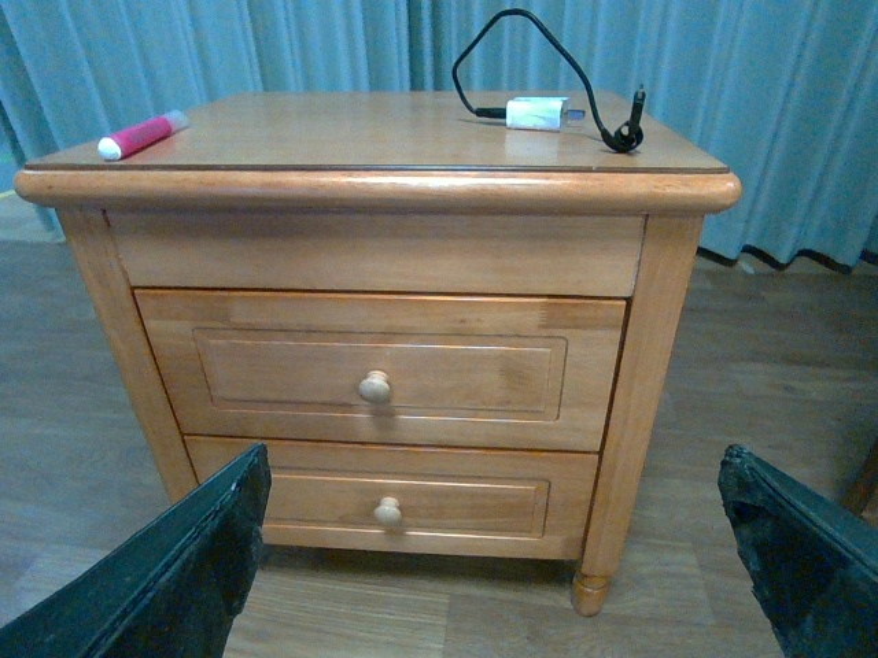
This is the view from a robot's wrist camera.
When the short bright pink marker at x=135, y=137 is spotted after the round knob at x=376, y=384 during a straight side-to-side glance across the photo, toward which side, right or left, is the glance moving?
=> left
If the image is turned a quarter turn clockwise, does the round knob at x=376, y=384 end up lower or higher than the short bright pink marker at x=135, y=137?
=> lower
